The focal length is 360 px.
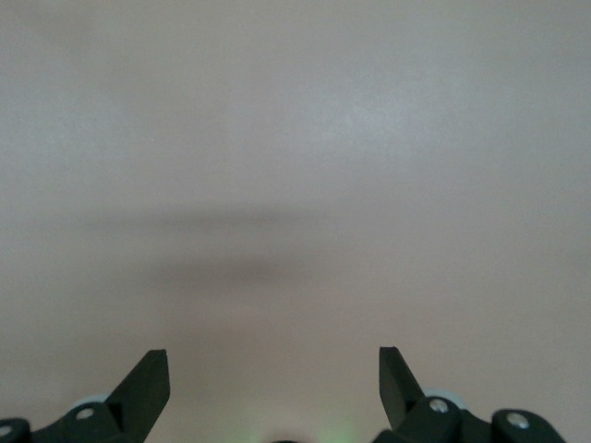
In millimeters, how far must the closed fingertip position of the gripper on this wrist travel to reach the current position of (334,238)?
474

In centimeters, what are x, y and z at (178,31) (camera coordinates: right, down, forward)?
(-19.2, -30.8, 57.0)

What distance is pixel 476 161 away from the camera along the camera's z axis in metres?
0.59

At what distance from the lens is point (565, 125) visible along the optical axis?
22.68 inches

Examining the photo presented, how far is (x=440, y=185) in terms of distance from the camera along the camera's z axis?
60.4 centimetres

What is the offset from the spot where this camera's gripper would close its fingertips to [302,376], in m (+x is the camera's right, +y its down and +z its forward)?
(0.020, 0.235, 0.522)

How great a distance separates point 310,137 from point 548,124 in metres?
0.39

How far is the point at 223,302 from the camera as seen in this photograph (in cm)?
66.2

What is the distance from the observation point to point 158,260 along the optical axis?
2.133ft

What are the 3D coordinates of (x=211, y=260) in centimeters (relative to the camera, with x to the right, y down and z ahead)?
(-15.5, 6.8, 64.7)

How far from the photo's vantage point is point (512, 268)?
626 millimetres

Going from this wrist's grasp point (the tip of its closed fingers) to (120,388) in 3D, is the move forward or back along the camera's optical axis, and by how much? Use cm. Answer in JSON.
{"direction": "back", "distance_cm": 4.4}

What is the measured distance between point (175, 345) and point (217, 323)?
9.6 cm

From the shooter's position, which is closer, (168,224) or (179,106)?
(179,106)

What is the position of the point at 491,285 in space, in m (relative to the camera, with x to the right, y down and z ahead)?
(0.346, 0.112, 0.633)

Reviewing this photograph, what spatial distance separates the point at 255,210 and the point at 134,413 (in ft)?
1.67

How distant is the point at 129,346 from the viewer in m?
0.69

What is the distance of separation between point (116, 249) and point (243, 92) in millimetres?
362

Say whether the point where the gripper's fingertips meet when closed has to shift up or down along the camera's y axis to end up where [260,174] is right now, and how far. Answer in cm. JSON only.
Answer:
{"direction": "up", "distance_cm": 14.2}

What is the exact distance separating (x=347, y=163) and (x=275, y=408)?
0.49m

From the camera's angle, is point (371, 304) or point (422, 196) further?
point (371, 304)

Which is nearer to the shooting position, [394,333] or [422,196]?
[422,196]

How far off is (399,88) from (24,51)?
2.026 feet

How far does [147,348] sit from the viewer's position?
0.69 meters

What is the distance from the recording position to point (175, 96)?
0.59 m
